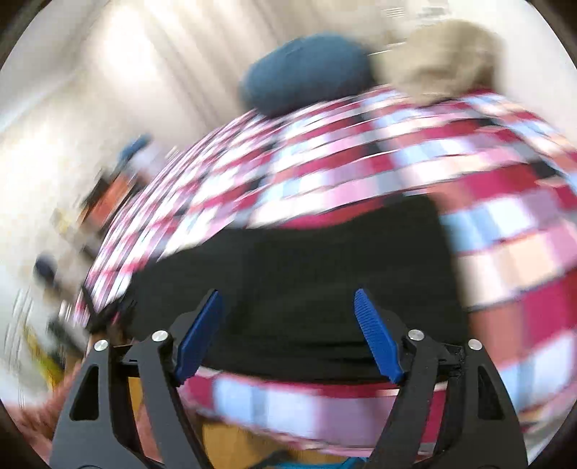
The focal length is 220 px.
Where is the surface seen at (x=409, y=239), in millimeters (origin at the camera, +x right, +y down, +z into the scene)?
(137, 8, 224)

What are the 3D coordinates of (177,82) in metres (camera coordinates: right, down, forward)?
(-0.867, -1.177, 1.279)

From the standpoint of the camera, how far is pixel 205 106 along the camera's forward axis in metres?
1.465

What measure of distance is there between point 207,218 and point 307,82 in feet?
1.909

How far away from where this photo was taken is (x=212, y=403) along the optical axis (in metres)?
0.204

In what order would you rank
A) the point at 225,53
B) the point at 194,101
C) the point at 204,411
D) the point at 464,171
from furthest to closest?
the point at 194,101 > the point at 225,53 > the point at 464,171 > the point at 204,411

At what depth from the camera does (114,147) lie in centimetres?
176.9

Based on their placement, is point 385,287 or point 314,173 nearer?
point 385,287

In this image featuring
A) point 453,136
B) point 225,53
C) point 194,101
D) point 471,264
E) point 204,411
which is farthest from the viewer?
point 194,101

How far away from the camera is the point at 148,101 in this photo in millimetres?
1428

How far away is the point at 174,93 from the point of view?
1359 millimetres

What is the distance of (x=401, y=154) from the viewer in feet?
1.102

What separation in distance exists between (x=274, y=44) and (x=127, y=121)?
1664mm

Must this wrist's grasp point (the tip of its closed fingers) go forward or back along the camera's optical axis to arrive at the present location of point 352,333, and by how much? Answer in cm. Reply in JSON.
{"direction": "forward", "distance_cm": 6.0}

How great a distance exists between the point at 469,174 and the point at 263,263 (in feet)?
1.070

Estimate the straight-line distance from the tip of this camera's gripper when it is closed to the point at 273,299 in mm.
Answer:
137

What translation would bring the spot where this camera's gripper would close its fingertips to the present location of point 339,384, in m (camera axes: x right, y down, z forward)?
(0.045, 0.101, 0.034)

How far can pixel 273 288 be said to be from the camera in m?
0.268

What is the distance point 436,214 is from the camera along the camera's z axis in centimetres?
22.4

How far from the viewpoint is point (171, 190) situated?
0.833 meters

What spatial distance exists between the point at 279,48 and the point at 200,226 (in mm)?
768

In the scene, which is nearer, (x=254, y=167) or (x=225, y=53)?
(x=254, y=167)

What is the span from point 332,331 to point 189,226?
17.48 inches

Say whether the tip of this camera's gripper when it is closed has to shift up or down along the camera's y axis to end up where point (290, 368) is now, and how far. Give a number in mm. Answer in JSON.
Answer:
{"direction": "down", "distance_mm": 100}

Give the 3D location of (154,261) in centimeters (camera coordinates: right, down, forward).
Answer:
(-34.2, 7.2, 48.7)

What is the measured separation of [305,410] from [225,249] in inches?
10.57

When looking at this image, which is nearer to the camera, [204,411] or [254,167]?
[204,411]
